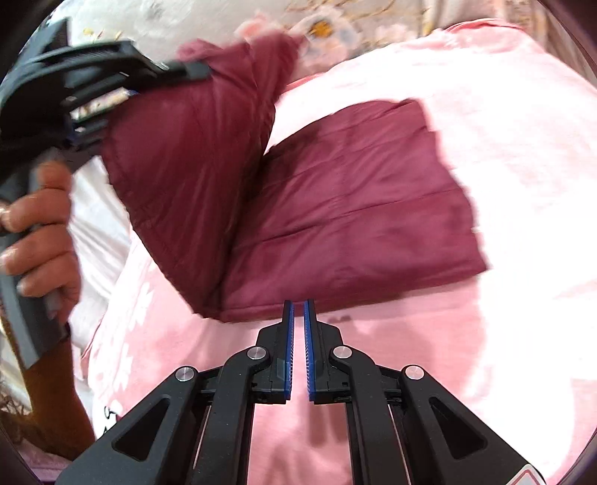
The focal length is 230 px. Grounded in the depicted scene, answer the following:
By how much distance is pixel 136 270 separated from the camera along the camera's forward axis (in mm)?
531

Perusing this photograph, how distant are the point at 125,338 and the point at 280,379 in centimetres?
49.7

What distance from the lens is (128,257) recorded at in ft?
2.209

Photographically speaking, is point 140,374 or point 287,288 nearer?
point 287,288

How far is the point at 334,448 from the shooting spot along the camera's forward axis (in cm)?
10.9

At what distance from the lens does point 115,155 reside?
100 millimetres

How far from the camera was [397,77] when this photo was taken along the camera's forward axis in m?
0.344

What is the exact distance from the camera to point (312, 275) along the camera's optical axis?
0.155 metres

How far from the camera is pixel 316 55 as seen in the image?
49.6 centimetres

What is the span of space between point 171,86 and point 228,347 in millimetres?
231

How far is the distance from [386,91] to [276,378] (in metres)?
0.460

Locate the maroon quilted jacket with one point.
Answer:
(347, 209)

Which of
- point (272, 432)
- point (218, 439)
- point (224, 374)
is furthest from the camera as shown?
point (272, 432)

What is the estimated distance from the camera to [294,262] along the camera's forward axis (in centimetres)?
16.6

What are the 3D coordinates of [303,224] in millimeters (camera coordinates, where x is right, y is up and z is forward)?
(2, 20, 180)

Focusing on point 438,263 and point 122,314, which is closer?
point 438,263

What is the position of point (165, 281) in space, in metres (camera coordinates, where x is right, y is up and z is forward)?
(-0.249, -0.056, 0.375)

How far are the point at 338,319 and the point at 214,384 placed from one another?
0.119 metres
